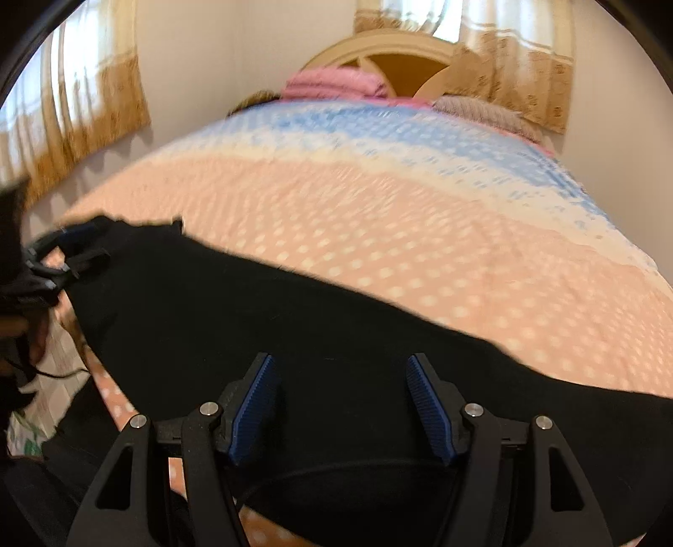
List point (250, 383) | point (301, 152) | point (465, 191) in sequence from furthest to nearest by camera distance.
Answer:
point (301, 152) → point (465, 191) → point (250, 383)

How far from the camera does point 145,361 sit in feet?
0.481

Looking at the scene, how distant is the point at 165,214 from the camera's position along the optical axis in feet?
1.051

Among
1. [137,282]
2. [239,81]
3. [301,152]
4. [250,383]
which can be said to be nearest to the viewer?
[250,383]

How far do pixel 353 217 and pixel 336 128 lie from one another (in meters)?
0.493

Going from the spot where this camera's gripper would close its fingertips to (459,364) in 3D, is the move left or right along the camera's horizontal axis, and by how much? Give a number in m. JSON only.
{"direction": "right", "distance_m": 0.066}

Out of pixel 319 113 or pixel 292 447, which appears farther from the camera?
pixel 319 113

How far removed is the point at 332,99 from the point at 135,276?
1.335m

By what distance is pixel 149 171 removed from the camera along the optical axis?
0.498m

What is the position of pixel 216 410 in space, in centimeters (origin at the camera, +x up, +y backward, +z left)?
(-3.8, -6.9, 3.9)

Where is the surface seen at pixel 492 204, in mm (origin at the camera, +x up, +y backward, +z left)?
(125, -317, -226)

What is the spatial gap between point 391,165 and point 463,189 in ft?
0.423

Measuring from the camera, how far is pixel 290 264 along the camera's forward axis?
0.206 m

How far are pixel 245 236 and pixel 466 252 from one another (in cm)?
20.8

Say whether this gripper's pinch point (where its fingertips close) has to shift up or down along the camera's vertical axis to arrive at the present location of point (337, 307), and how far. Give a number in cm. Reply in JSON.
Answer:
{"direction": "up", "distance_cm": 2.5}

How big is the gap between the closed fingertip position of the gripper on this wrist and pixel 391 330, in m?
0.038

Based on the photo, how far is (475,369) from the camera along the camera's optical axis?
0.403 feet

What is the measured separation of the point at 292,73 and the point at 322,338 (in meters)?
2.184

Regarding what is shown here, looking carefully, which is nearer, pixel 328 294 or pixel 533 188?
pixel 328 294

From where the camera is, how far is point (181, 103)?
1266mm

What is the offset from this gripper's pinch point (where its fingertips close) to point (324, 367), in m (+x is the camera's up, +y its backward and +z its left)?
(-0.006, -0.006, 0.009)

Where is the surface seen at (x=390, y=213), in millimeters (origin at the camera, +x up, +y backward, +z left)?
(83, -268, -57)

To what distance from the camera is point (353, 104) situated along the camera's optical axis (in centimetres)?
94.9

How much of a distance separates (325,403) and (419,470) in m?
0.058

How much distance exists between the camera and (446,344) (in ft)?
0.449

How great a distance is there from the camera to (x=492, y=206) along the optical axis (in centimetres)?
31.3

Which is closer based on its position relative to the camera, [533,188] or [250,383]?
[250,383]
